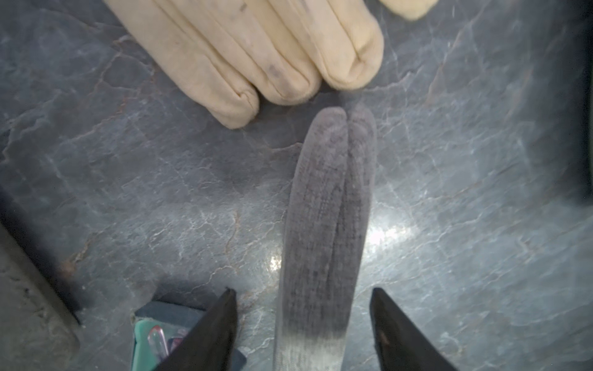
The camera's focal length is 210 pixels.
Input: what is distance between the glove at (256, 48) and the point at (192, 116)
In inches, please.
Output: Roughly 2.0 inches.
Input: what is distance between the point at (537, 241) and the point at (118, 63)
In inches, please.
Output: Roughly 10.9 inches.
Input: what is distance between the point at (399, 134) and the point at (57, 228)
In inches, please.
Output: Roughly 8.7 inches.
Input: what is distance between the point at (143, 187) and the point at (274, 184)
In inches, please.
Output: Roughly 3.2 inches.
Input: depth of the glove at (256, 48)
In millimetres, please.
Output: Roughly 96 millimetres from the viewpoint.
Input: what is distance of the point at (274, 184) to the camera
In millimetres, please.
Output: 128 millimetres.
